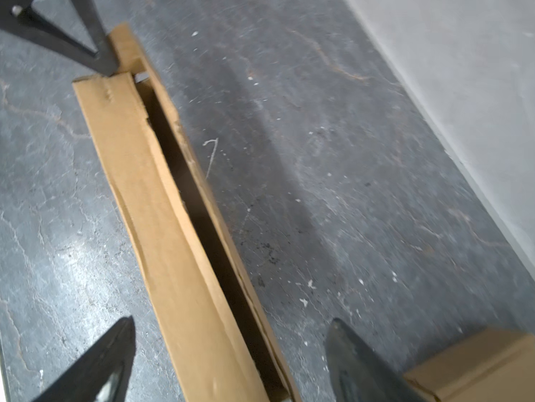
- I need to know whether the brown box @ <491, 370> is less than 620 mm from the hand's fingertips.
= Yep
